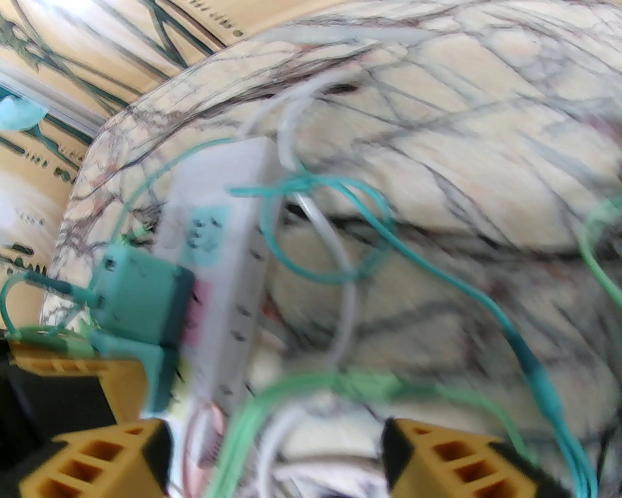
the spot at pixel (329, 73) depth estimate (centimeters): 20.3
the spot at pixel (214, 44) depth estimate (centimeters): 34.4
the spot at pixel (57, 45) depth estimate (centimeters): 33.1
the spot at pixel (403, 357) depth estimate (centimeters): 12.7
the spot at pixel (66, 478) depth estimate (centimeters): 4.6
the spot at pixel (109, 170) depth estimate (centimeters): 38.9
